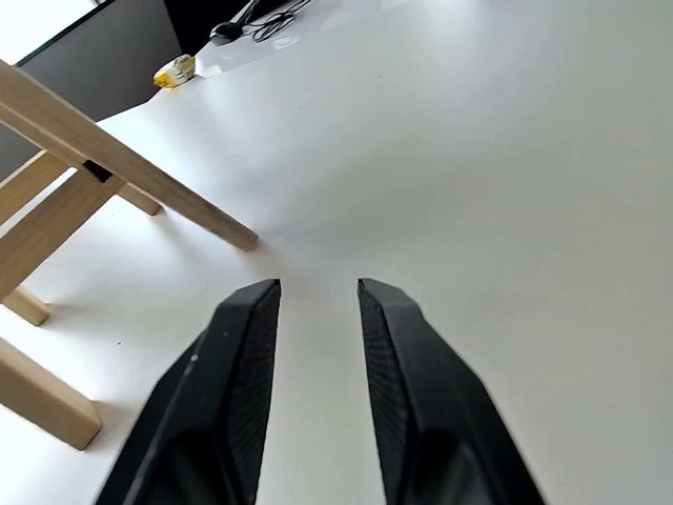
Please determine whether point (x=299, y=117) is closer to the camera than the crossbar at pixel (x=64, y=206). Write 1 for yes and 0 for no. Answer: 0
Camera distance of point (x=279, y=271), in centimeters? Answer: ~23.1 centimeters
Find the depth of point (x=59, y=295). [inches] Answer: ~13.8 inches
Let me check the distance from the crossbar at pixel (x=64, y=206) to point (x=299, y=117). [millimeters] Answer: ~262 millimeters
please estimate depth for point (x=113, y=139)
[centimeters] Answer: ~17.7 centimeters
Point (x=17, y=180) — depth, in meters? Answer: ~0.293 meters
